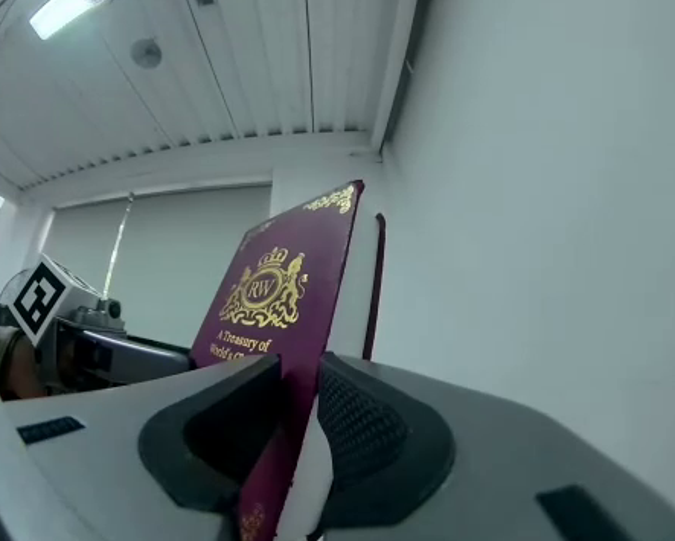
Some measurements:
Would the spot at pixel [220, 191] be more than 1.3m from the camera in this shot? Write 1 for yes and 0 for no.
1
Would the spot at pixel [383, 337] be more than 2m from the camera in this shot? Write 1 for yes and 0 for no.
0
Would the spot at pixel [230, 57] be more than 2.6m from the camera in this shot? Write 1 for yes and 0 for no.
0
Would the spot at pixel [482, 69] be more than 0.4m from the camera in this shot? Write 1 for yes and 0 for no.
1
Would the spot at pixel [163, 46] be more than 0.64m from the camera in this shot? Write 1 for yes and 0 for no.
1
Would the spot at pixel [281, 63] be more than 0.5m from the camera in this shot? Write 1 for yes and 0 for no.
1
